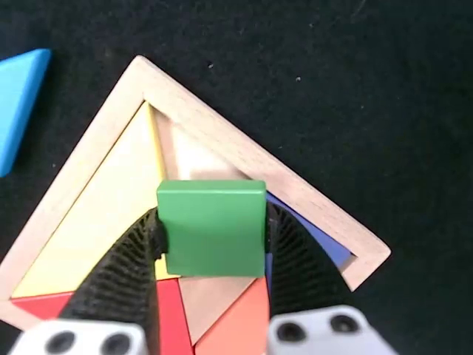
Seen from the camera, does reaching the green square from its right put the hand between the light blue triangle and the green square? No
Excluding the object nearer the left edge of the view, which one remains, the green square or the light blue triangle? The green square
